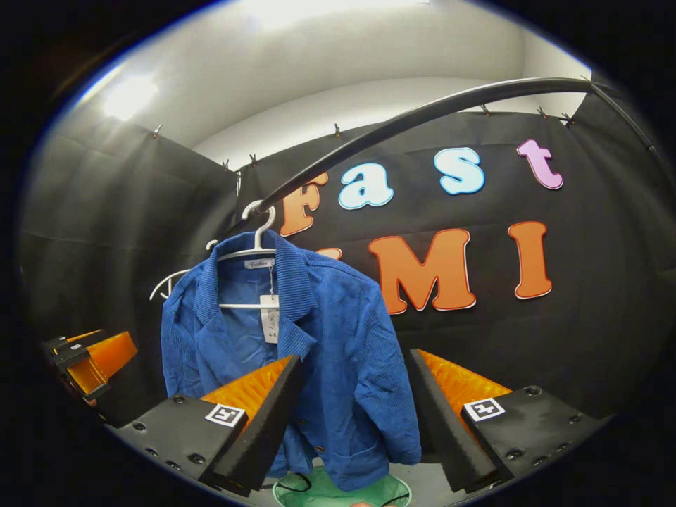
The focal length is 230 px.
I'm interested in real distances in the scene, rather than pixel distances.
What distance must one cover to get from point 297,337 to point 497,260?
2.419 feet

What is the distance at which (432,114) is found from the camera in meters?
0.152

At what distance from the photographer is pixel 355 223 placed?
93.8 centimetres

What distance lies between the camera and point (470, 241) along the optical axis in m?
0.726

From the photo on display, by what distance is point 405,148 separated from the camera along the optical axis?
911mm

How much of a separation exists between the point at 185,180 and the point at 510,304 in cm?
167.9

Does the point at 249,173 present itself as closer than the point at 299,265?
No

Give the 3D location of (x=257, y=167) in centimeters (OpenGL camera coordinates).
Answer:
(-54.7, 65.5, -134.7)

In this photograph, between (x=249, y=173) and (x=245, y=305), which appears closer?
(x=245, y=305)

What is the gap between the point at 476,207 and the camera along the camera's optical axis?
28.79 inches

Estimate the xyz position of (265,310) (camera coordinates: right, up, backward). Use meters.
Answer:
(-0.130, -0.114, -0.378)

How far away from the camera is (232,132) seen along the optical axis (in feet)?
6.705

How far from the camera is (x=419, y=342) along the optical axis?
0.751 m

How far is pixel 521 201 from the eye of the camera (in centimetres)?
64.6

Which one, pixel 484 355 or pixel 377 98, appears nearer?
pixel 484 355

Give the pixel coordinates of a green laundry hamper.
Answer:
[341,493]

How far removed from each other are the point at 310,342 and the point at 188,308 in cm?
25.6

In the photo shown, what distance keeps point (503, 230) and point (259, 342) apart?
2.847 ft
